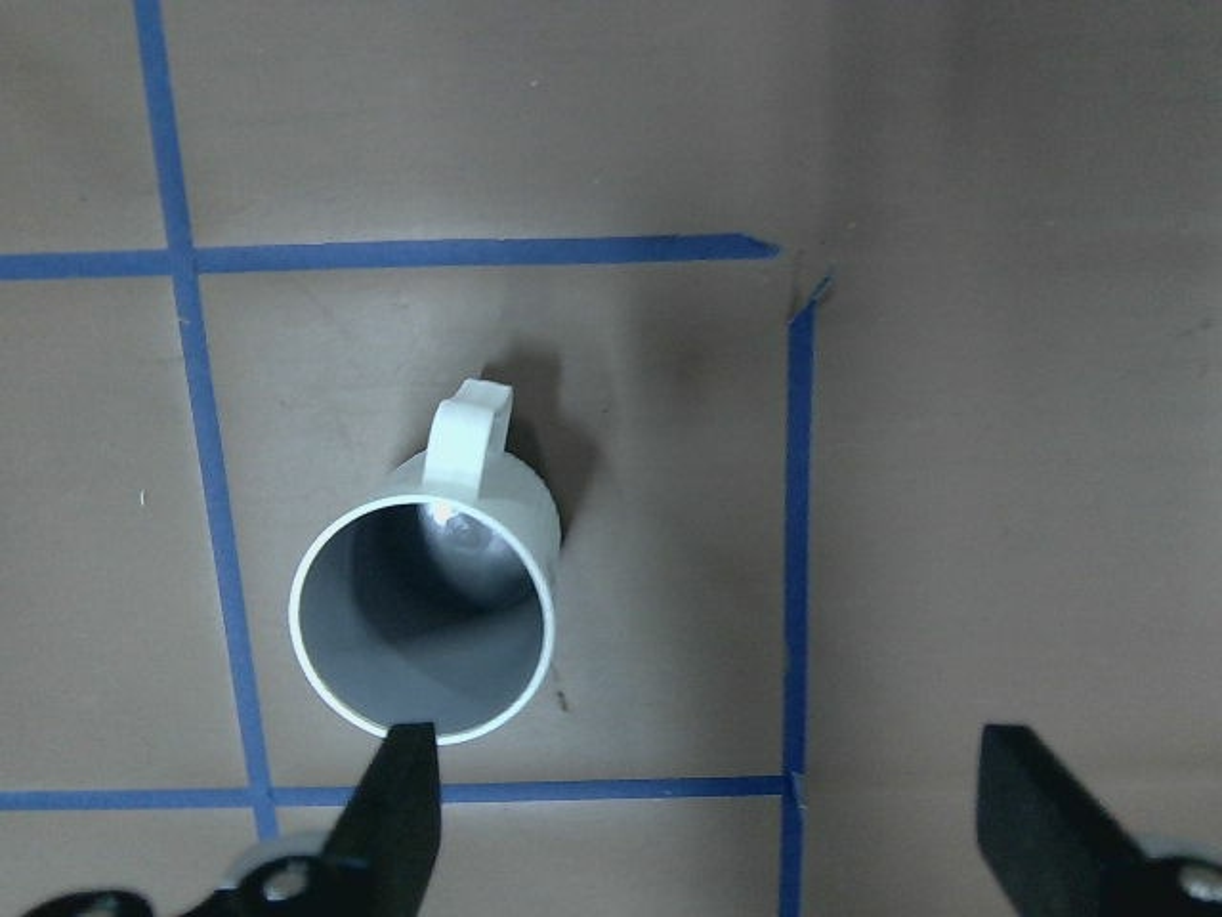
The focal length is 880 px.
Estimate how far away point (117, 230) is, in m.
0.316
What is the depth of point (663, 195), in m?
0.318
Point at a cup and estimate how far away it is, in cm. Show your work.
Location: (422, 612)
Edges: (338, 711), (545, 486)
Apparent size = √((545 - 338)² + (711 - 486)²) = 306 px
Real size ≈ 10.9 cm
Distance = focal length · real size / apparent size = 880 · 10.9 / 306 = 31.3 cm
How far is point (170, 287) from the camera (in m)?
0.322
